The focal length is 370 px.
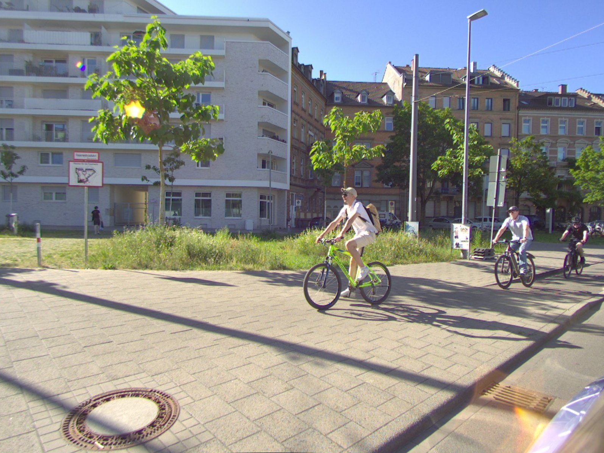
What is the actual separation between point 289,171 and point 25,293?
3234 cm

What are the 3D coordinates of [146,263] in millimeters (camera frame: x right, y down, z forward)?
(-3791, 858, 8869)

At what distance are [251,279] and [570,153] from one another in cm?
6057

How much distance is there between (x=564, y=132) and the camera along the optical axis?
5366 cm

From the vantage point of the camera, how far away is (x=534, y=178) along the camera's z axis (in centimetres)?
3789

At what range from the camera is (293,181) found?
127ft

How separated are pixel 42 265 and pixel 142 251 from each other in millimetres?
2178

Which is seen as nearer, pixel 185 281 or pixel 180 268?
pixel 185 281

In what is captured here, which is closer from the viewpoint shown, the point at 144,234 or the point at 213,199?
the point at 144,234

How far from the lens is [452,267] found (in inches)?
444

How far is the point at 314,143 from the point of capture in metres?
13.2

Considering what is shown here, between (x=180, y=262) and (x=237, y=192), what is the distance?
2563 cm

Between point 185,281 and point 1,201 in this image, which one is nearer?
point 185,281

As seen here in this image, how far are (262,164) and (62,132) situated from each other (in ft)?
60.6

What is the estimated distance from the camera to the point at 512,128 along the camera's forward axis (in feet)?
174

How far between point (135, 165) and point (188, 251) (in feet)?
87.8

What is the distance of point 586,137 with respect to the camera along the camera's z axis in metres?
54.0

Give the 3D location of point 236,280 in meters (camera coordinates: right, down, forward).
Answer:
(-1.30, 1.03, 7.38)

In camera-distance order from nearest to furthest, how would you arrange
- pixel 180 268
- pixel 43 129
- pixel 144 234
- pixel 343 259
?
pixel 343 259, pixel 180 268, pixel 144 234, pixel 43 129

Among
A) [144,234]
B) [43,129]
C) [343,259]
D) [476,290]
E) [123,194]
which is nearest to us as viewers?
[343,259]

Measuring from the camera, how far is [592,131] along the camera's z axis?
54.2 m

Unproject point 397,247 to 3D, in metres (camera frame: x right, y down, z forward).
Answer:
(3.14, 0.66, 12.76)

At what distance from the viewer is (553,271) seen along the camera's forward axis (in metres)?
12.1
